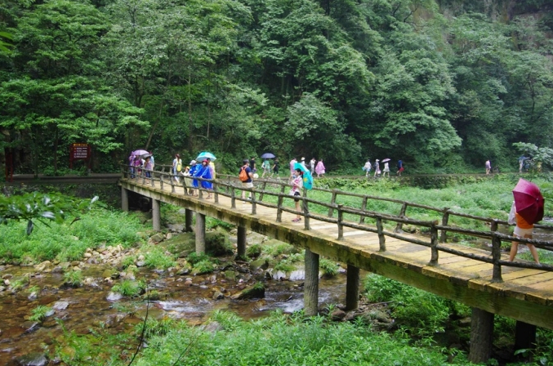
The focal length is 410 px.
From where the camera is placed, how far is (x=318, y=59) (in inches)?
1292

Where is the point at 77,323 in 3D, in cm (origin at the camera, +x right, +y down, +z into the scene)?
(-501, 352, 1006)

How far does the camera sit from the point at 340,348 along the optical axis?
23.5 feet

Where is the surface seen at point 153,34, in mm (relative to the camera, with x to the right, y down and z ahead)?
(-6479, -7837, 21219)

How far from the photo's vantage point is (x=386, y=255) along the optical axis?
7945mm

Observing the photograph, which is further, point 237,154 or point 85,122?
point 237,154

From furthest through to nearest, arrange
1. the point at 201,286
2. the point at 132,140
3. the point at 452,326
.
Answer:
the point at 132,140 > the point at 201,286 > the point at 452,326

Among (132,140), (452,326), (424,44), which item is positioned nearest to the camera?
(452,326)

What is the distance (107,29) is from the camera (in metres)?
22.8

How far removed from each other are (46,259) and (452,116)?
33737 mm

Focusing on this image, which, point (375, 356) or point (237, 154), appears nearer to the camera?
point (375, 356)

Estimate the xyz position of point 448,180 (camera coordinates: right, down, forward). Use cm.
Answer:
(1426, -25, 3440)

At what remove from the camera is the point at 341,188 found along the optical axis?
29.0 meters

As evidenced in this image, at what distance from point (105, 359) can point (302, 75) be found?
28941mm

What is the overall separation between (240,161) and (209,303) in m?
18.9

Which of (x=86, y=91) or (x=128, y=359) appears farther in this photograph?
(x=86, y=91)

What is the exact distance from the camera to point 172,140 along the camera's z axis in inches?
1083

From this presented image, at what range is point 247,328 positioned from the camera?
28.9ft

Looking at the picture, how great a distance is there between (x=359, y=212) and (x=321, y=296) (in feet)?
13.0

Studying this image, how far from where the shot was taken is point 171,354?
6.95 metres

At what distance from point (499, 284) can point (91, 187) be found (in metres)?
21.9

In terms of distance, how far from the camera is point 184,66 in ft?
75.6

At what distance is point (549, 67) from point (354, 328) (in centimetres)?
4460
